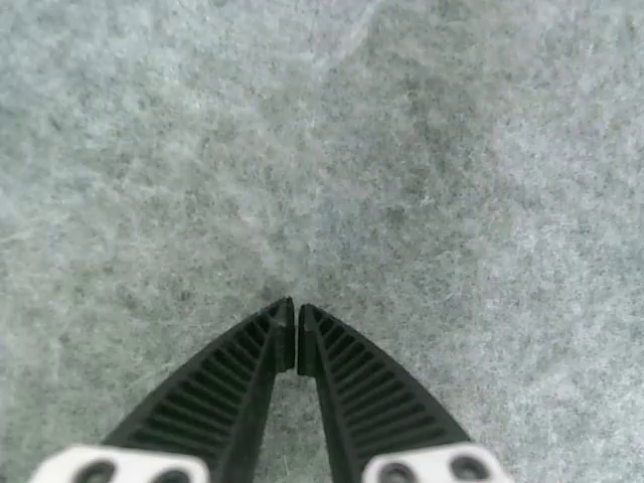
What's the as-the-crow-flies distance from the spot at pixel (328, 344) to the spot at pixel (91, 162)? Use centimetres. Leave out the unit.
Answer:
7.7
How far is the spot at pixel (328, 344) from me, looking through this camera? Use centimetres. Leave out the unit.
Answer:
11.1
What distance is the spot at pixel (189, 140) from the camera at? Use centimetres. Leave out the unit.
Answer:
12.6
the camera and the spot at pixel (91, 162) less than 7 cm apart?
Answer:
no
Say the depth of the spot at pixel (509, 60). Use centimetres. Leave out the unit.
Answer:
14.9
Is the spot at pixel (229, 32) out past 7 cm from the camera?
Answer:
yes
